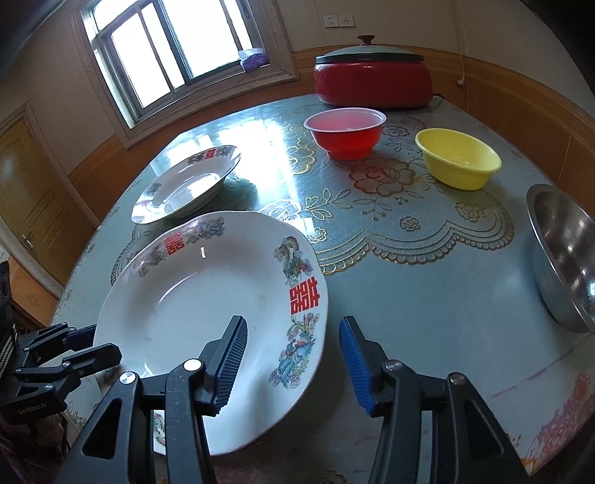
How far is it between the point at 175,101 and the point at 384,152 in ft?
5.061

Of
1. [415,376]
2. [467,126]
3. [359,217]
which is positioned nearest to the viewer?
[415,376]

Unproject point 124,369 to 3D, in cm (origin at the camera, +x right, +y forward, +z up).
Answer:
(-14.0, 13.5, -9.0)

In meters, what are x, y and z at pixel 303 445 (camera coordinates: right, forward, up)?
(0.007, 0.112, -0.120)

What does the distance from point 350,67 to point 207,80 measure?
1.247 meters

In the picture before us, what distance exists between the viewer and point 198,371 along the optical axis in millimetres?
73

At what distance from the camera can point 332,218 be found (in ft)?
0.760

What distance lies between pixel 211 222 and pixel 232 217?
0.076ft

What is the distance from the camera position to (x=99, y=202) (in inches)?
68.63

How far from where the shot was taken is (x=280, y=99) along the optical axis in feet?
3.735

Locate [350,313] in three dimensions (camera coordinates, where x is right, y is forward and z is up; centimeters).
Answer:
(4.4, 16.5, -4.0)

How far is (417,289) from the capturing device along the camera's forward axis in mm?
161

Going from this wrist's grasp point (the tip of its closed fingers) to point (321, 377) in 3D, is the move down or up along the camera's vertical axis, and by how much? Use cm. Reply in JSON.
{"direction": "down", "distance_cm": 4.4}

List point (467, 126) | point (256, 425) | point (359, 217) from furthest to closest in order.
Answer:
point (467, 126) → point (359, 217) → point (256, 425)

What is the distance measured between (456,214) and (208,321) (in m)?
0.263

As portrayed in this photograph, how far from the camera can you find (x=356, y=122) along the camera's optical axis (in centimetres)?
30.6

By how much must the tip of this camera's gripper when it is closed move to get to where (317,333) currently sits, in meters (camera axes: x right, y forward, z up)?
(0.012, -0.013, -0.002)

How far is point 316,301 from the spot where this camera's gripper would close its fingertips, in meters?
0.018

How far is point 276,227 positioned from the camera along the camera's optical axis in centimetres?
17.9

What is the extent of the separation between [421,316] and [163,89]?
1.926m

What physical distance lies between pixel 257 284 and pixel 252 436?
0.378 ft

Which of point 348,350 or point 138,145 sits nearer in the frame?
point 348,350

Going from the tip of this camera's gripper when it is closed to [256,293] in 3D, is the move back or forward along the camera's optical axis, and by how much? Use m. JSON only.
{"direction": "forward", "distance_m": 0.048}

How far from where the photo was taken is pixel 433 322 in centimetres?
14.1

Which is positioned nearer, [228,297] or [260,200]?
[228,297]

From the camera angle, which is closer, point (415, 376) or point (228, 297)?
point (415, 376)

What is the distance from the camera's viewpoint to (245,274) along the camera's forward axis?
18.9 centimetres
